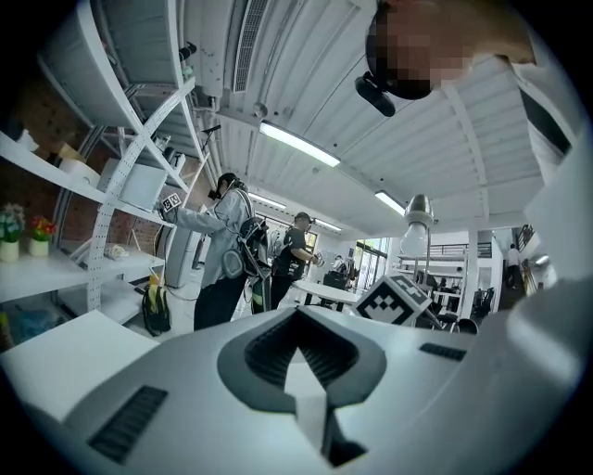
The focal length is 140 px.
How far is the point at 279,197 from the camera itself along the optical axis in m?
4.164

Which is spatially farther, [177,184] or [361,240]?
[361,240]

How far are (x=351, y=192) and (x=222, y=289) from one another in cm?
335.4

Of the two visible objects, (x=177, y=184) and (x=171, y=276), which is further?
(x=171, y=276)

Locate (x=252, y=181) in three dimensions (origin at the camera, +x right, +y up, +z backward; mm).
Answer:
(-1286, 1587, -3688)

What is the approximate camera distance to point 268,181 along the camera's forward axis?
3689 millimetres

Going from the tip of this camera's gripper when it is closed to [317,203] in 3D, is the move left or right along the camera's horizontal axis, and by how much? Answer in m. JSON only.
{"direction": "right", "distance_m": 0.604}

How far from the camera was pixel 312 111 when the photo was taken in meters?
1.519

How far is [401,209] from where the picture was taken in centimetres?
259.3

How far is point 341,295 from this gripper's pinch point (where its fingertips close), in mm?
1686

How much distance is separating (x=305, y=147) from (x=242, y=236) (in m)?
1.616

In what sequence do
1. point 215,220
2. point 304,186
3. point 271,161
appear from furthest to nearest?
1. point 304,186
2. point 271,161
3. point 215,220

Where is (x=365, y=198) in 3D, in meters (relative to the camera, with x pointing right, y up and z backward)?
(1.713, 0.999, -3.270)

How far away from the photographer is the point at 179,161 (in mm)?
1000

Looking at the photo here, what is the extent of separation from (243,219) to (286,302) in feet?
9.526

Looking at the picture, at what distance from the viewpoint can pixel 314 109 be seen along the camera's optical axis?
4.833 feet

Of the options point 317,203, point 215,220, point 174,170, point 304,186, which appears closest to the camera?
point 215,220

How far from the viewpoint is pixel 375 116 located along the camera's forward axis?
132.5cm

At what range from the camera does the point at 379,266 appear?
459.3 cm

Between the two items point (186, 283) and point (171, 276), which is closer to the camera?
point (171, 276)

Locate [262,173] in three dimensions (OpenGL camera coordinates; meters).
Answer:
(-0.903, 1.651, -3.330)

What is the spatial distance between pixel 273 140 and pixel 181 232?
228.4cm

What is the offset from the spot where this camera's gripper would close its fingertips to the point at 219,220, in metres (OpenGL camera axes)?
(-0.470, 0.154, -0.642)

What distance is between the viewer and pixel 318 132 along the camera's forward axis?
6.072 feet

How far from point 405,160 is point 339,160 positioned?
1.187 m

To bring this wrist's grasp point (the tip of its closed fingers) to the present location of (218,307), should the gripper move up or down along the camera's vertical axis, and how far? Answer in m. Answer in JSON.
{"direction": "down", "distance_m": 0.381}

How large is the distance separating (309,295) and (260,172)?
10.181 ft
